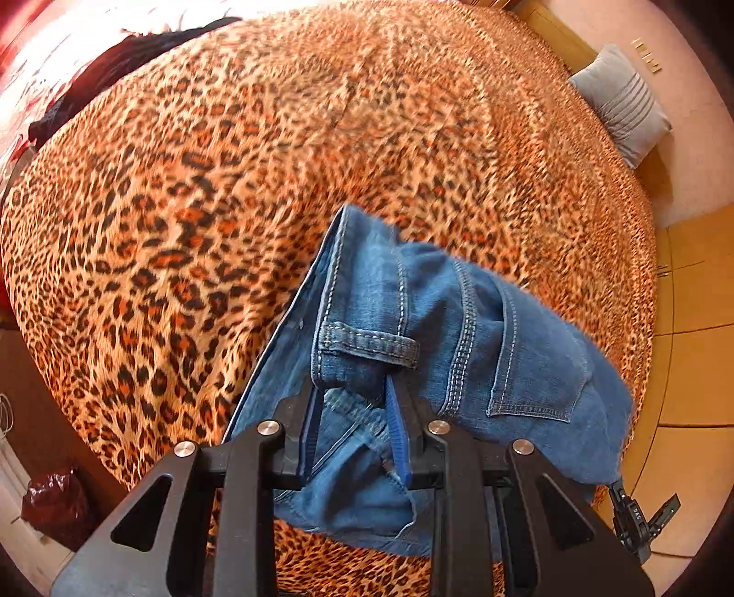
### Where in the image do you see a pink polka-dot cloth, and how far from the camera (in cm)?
Not in the image.

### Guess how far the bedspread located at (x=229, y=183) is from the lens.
20.2 cm.

